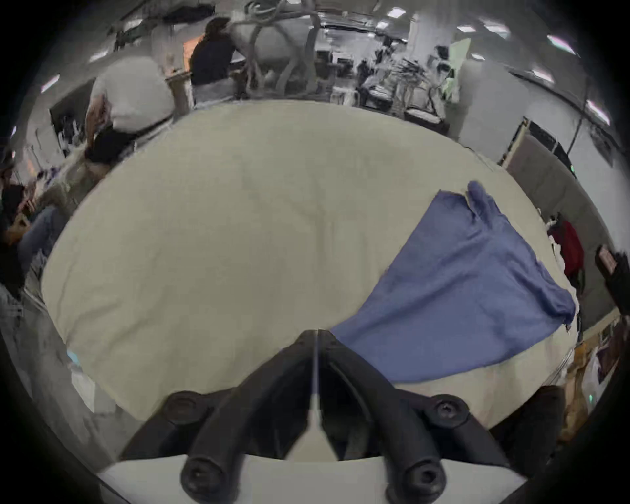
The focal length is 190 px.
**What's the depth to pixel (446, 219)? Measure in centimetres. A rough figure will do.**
29 cm.

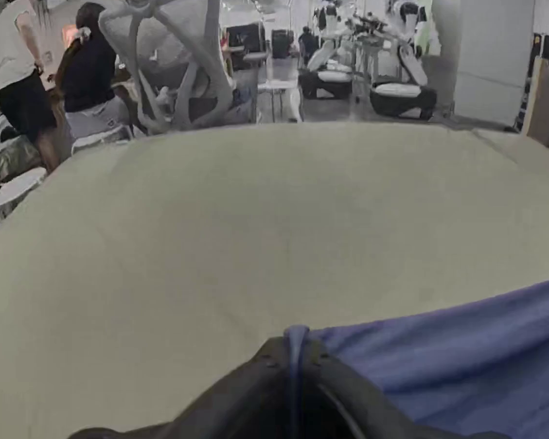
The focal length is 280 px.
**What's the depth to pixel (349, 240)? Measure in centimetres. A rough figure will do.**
42 cm.

